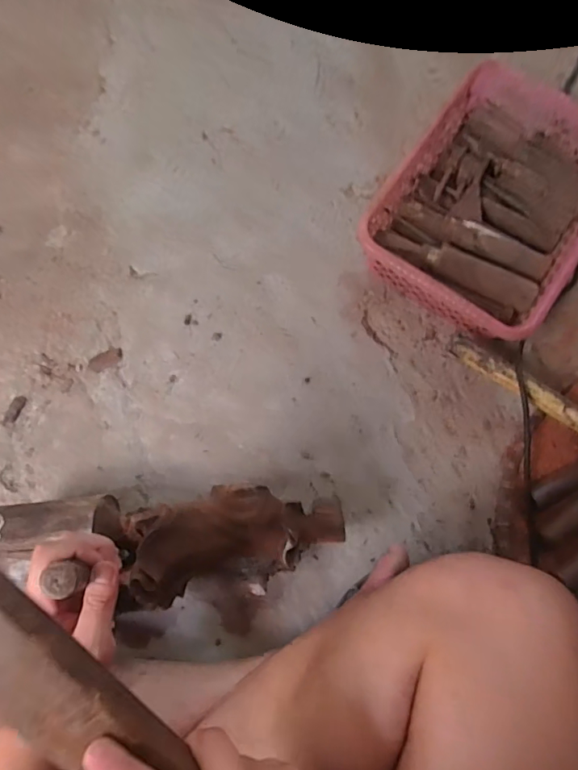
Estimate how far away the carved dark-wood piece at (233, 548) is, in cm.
49.0
